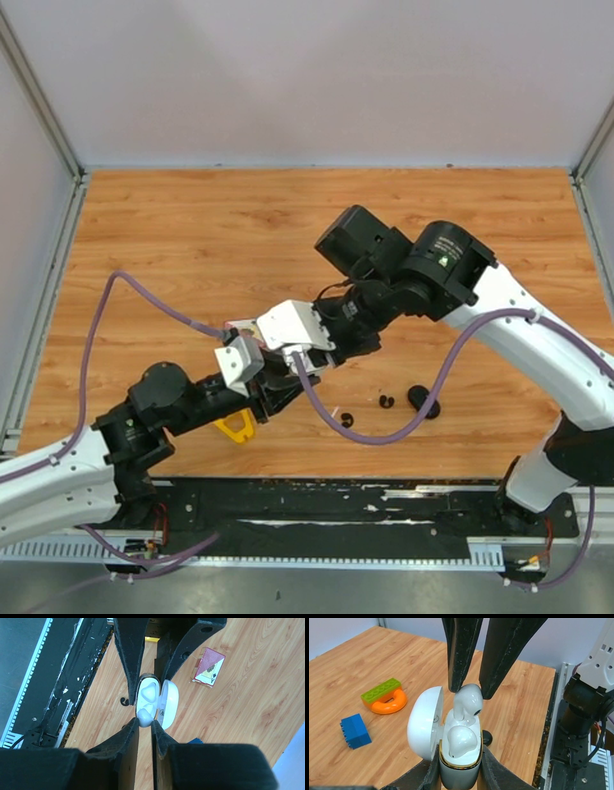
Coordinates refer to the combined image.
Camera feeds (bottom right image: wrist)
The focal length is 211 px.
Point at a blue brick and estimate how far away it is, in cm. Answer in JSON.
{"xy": [355, 731], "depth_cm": 41.3}
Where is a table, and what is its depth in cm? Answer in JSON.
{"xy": [311, 751], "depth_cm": 41.3}
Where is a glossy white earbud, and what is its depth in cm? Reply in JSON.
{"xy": [469, 701], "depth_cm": 11.7}
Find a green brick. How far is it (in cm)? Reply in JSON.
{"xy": [380, 690], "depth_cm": 50.2}
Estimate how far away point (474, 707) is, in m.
0.118
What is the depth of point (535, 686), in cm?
59.6
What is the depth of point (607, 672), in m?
0.334
